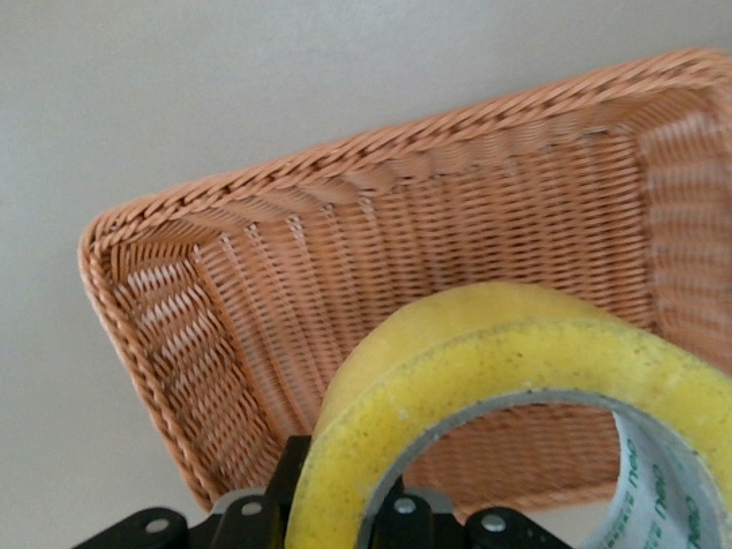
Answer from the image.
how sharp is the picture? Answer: a bit soft and blurry
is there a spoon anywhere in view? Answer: no, there's no spoon in view.
How far away does the basket at (341, 263) sit from the point where this was shot? In meters, please. Answer: 0.327 meters
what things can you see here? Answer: a woven basket, a roll of yellow tape and part of a black gripper on a plain grey surface.
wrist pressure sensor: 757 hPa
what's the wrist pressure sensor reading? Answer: 757 hPa
